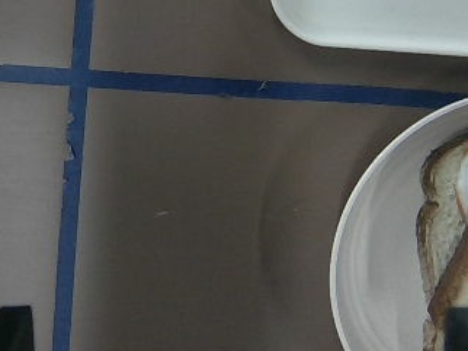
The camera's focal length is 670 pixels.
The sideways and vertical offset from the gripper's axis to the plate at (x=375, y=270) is 0.096m right and 0.074m down.
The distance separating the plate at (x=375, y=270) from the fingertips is 0.247m.
